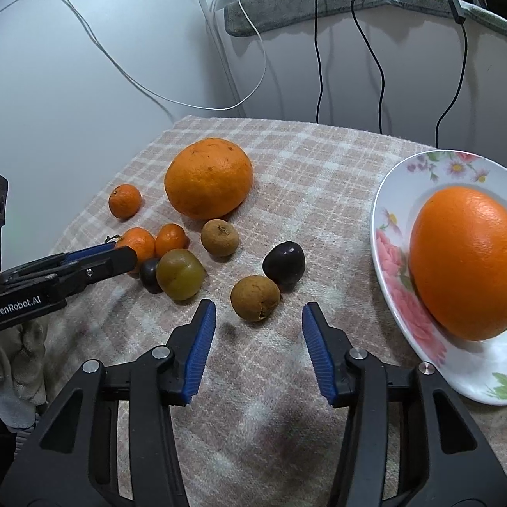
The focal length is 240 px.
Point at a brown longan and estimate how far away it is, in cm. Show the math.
Pixel: (254, 298)
Edge pixels: (239, 316), (269, 278)
Apparent span = √((269 - 239)² + (316 - 278)²) = 48 px
Real span ≈ 2.7 cm
Depth = focal length · real span / apparent span = 240 · 2.7 / 48 = 13.5 cm
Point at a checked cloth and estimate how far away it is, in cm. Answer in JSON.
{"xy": [293, 390], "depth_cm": 10.7}
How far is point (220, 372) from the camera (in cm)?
12.2
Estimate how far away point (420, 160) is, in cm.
13.8
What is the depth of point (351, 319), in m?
0.124
